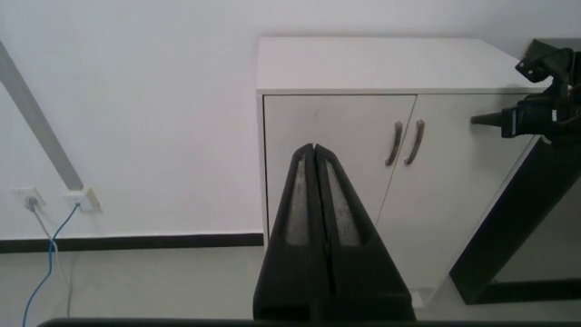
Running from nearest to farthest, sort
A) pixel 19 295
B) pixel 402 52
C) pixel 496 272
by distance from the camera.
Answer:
pixel 402 52, pixel 496 272, pixel 19 295

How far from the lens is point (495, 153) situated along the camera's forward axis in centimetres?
58.0

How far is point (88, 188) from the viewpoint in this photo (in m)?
0.938

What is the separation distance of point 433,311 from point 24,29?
1388mm

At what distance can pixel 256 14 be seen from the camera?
2.160ft

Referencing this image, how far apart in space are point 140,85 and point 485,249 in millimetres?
1078

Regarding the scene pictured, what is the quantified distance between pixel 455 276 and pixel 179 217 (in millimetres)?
1011

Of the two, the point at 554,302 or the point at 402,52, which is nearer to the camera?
the point at 402,52

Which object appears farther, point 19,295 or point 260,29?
point 19,295

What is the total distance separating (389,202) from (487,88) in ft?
0.935

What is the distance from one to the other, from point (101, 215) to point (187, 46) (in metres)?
0.699

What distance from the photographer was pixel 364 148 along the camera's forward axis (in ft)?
1.801

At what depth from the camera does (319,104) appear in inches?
18.84

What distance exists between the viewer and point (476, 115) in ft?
1.705

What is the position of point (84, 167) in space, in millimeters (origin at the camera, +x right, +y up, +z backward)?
(-614, 0, -889)

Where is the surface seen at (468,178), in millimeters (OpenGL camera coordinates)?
(377, -23, -620)

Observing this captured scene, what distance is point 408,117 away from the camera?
20.23 inches

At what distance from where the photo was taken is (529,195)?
2.403 ft

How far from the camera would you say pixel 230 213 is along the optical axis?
106.3 cm

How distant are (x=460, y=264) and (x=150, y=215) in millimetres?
1092

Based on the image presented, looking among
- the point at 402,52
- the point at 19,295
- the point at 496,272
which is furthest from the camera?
the point at 19,295

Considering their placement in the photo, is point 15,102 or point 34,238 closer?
point 15,102

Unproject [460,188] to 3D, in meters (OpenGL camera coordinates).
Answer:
(0.369, -0.045, -0.637)
